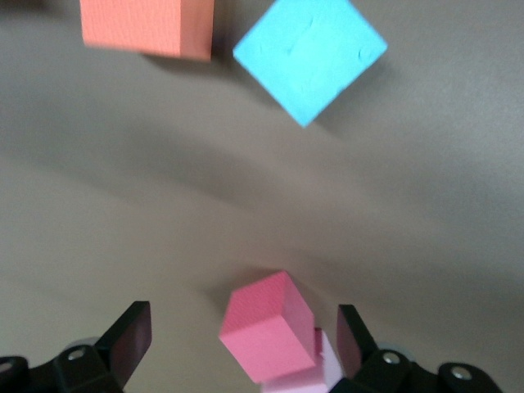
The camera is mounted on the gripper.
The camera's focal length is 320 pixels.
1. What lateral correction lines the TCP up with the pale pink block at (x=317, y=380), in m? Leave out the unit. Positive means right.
0.055
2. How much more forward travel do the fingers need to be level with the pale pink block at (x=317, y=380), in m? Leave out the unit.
0.096
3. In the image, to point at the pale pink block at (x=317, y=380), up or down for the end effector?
down
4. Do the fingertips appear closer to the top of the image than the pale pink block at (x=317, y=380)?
yes
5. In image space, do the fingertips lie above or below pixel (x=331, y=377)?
above
